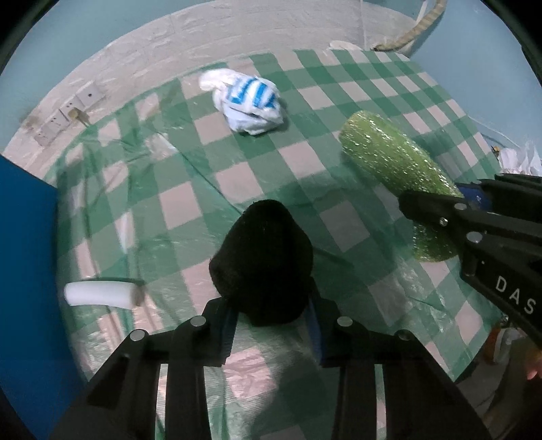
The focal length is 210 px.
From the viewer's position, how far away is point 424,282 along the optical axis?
134 mm

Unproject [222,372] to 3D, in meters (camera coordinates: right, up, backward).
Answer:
(-0.033, -0.100, -0.117)

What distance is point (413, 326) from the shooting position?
0.392 feet

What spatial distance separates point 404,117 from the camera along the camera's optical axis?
0.646ft

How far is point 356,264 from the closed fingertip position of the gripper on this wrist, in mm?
67

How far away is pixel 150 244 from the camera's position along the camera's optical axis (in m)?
0.146

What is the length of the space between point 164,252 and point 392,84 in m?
0.356

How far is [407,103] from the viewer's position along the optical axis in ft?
0.668

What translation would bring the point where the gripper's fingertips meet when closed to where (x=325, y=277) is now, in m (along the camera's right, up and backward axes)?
(0.040, 0.000, -0.013)

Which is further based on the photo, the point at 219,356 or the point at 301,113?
the point at 301,113

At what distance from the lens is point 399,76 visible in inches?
8.42

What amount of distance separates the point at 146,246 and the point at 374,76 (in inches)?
13.77

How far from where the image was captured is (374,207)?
16.3cm

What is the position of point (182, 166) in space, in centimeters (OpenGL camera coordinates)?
(-7.8, 5.6, -16.8)

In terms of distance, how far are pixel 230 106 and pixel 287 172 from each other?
76mm

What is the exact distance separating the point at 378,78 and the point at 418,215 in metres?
0.251

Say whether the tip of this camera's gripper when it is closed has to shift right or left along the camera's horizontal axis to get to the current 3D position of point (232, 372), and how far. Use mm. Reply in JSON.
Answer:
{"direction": "left", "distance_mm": 26}

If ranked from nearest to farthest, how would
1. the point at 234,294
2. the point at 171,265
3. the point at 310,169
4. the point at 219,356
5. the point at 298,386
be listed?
1. the point at 219,356
2. the point at 234,294
3. the point at 298,386
4. the point at 171,265
5. the point at 310,169

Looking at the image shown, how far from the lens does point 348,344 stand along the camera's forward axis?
6.4cm

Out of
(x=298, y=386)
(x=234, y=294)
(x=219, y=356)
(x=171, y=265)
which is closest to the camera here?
(x=219, y=356)

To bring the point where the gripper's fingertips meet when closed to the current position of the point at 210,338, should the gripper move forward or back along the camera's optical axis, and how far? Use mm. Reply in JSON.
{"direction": "back", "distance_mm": 59}

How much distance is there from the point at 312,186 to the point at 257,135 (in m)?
0.072

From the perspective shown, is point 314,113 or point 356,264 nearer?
point 356,264

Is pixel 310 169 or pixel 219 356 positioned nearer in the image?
pixel 219 356

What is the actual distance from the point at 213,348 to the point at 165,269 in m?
0.095

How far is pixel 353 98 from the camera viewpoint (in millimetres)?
202

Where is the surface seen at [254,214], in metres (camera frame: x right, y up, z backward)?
(-0.007, 0.006, -0.092)
